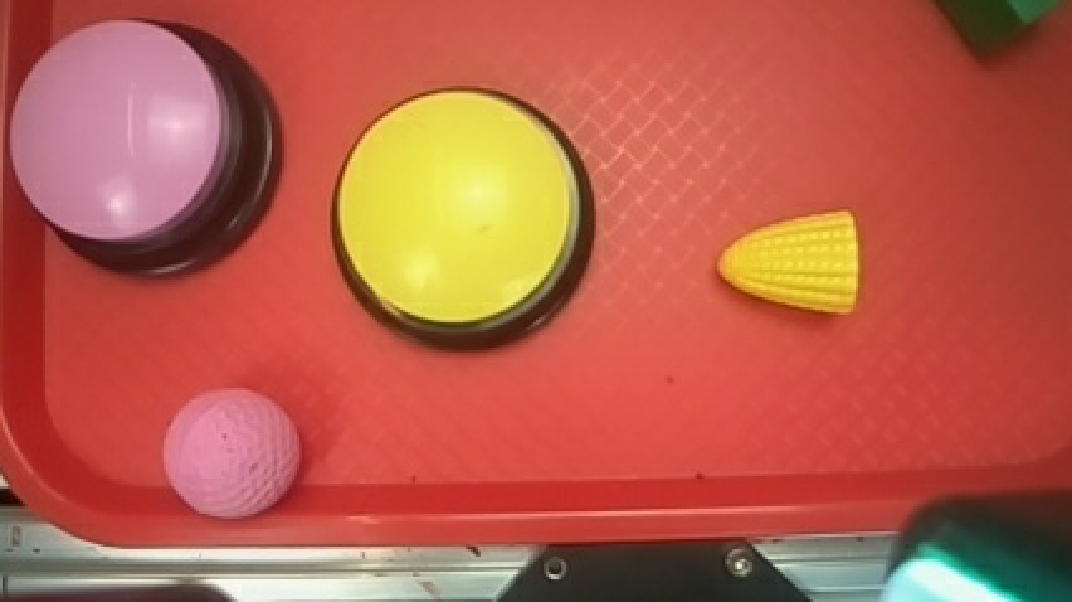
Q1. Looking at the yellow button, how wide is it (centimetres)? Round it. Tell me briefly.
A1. Close to 8 cm.

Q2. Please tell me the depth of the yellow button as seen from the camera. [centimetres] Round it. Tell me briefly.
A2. 25 cm or so.

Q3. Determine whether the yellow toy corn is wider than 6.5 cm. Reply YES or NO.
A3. NO.

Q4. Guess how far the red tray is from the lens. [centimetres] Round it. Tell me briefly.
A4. Around 29 cm.

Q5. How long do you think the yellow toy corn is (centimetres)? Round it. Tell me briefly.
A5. 5 cm, roughly.

